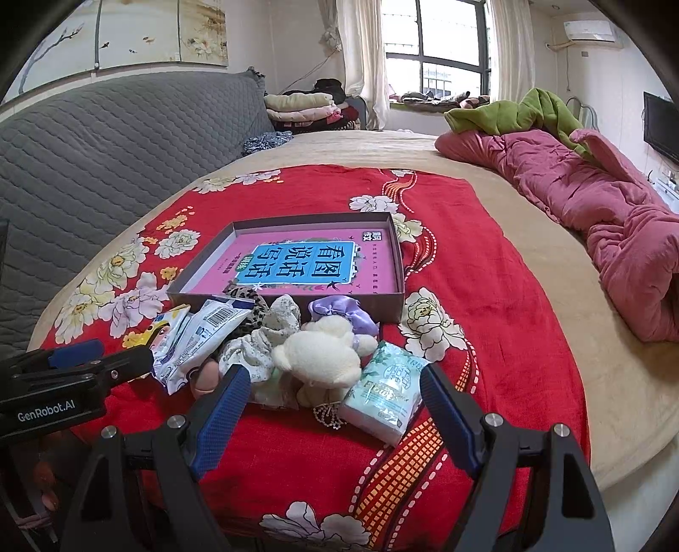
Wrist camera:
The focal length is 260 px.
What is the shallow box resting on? A red floral cloth on a bed
Between the cream plush toy seen at column 323, row 356 and the lilac scrunchie seen at column 343, row 312, which is nearer the lens? The cream plush toy is the nearer one.
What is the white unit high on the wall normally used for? It is an air conditioner, used to cool or heat the room.
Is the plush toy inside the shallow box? No, the plush toy is in front of the box.
